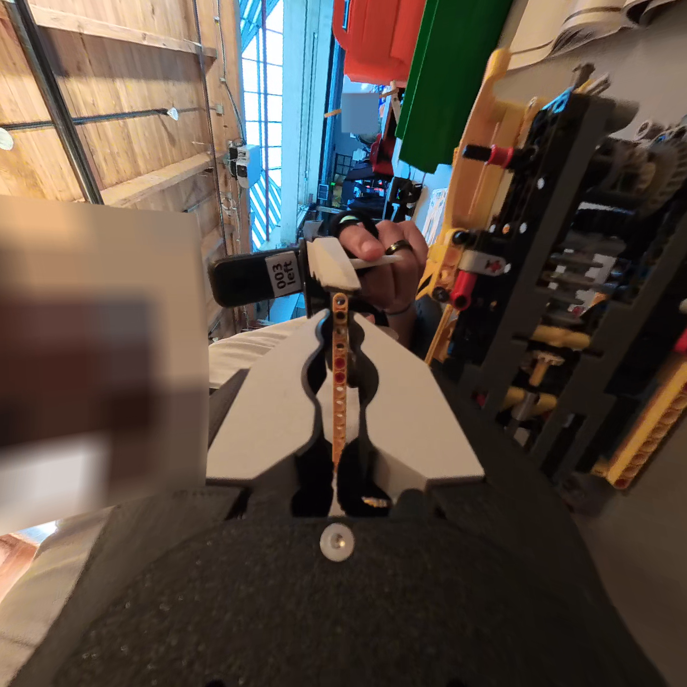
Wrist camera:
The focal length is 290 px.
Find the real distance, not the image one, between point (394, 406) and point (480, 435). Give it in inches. 1 inch
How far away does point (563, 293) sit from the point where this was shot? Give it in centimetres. 13 centimetres
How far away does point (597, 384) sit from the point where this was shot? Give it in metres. 0.13 metres
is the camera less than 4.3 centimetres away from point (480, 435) No
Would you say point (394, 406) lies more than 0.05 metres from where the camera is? Yes
